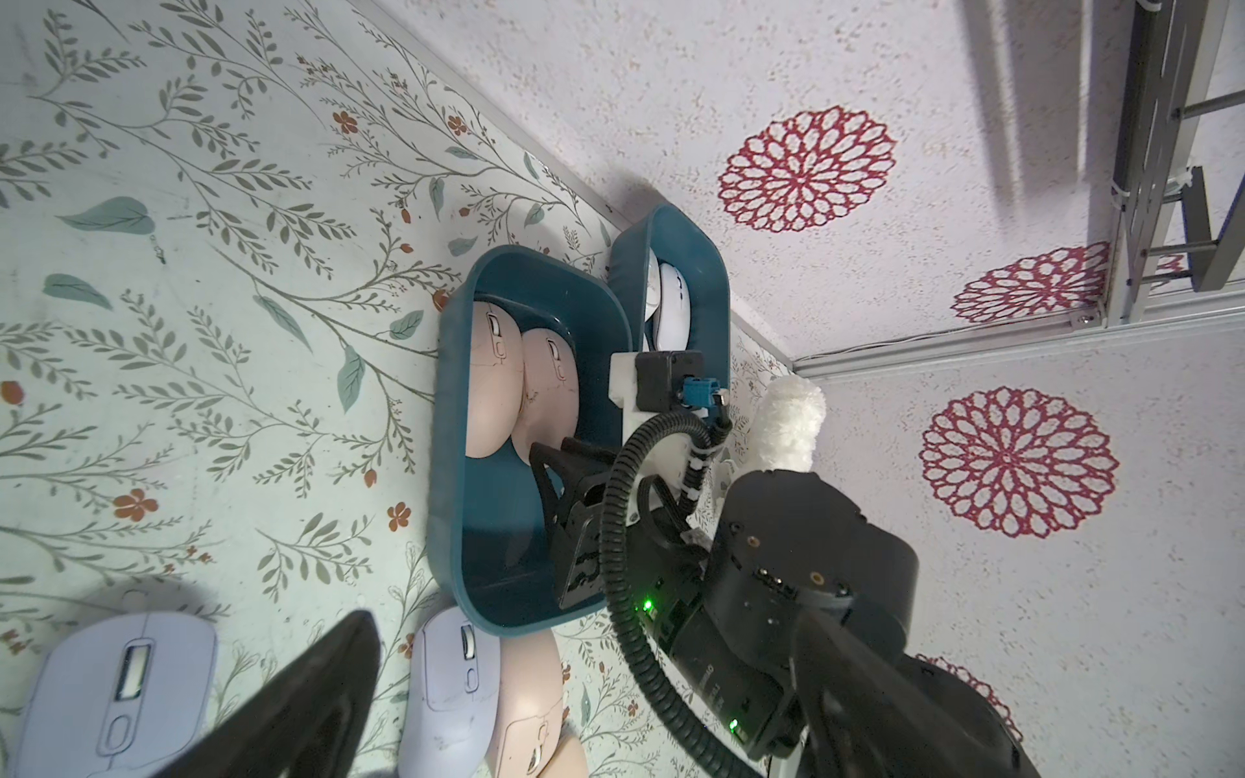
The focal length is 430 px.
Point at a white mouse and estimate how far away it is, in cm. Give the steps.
Position in the image: (456, 655)
Edges: (409, 690), (497, 701)
Span in pixels = √((497 − 409)² + (701 − 690)²) = 89 px
True span ≈ 5.7 cm
Depth = focal length × true span ÷ span in pixels = 430 × 5.7 ÷ 89 = 27.5 cm
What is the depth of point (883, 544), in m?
0.16
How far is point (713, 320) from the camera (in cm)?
53.9
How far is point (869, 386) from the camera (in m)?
0.81
